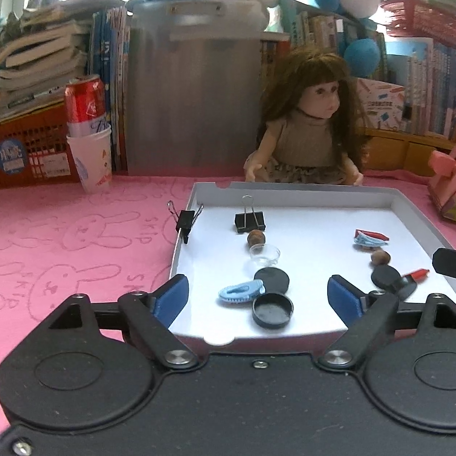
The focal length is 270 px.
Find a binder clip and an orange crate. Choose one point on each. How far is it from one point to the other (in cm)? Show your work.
Binder clip: pixel (247, 221), depth ≈ 32.0 cm
Orange crate: pixel (42, 153), depth ≈ 37.5 cm
Difference in the image plane ≈ 40.8 cm
Depth difference = 37.5 − 32.0 = 5.5 cm
Straight-line distance = √(difference in the image plane² + depth difference²) = √(40.8² + 5.5²) = 41.2 cm
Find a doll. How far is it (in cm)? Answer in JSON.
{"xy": [308, 140], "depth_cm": 39.8}
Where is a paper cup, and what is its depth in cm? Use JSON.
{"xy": [90, 150], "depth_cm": 34.3}
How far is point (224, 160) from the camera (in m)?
0.464
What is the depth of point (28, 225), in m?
0.287
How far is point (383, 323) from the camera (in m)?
0.075
